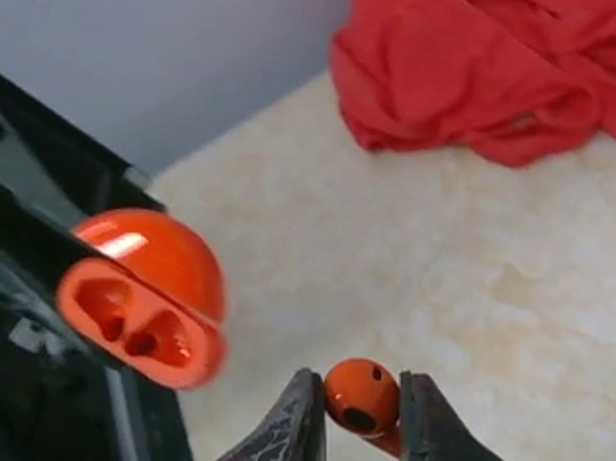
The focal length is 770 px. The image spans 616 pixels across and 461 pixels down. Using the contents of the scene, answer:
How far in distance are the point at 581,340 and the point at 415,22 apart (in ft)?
0.917

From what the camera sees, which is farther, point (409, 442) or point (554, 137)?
point (554, 137)

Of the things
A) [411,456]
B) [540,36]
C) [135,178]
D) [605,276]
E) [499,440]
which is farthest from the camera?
[540,36]

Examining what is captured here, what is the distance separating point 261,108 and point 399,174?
8.95 inches

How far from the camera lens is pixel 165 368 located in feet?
0.691

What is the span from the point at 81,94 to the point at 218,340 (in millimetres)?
562

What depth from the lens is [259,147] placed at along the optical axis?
0.706 metres

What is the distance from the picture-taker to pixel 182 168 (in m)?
0.737

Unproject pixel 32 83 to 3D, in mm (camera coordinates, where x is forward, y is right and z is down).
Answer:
(701, -237, -127)

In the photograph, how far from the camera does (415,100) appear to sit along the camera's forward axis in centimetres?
58.5

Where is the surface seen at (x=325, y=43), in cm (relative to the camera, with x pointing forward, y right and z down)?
(75.9, 1.9, -18.0)

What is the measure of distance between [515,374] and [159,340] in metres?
0.292

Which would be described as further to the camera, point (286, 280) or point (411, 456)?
point (286, 280)

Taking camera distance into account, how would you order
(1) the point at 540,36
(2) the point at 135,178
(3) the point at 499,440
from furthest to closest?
(1) the point at 540,36, (3) the point at 499,440, (2) the point at 135,178

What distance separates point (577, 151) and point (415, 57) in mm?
143

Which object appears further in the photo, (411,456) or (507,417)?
(507,417)

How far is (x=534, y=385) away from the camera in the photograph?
43.7 centimetres

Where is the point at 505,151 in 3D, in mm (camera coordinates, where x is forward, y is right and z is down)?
(550, 144, -57)

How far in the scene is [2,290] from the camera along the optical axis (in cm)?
24.1

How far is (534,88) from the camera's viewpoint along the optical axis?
1.829ft

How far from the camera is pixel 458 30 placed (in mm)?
578

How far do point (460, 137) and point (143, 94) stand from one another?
0.314 meters

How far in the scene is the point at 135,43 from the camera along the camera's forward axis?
0.708m
